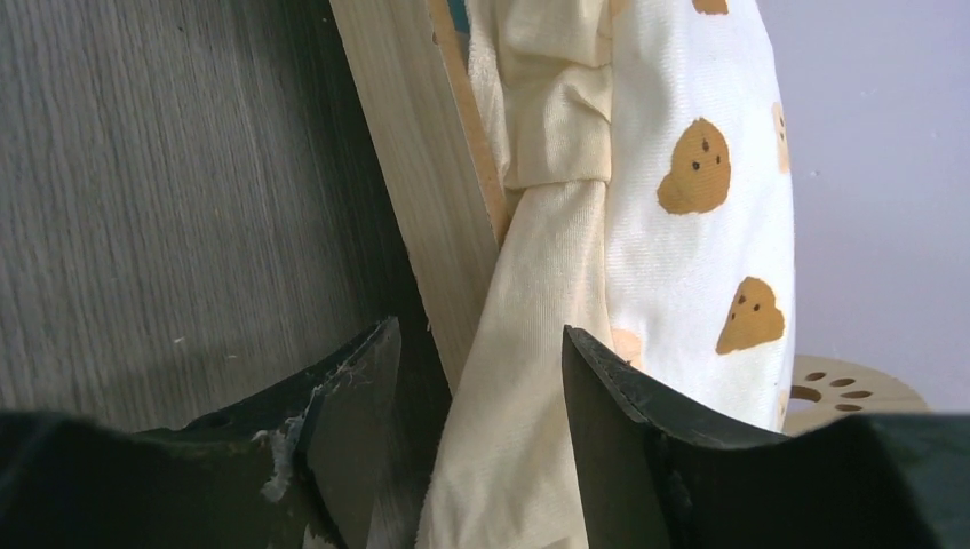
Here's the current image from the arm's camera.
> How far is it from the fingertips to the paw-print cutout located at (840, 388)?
36.8 centimeters
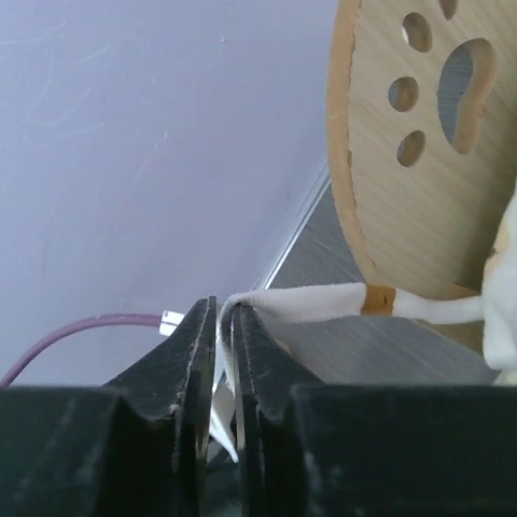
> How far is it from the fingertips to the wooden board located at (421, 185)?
11.1 centimeters
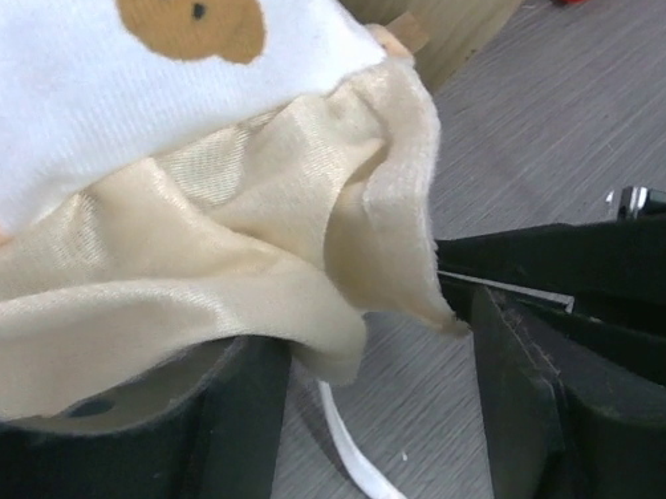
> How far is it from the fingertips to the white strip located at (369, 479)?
15.1 centimeters
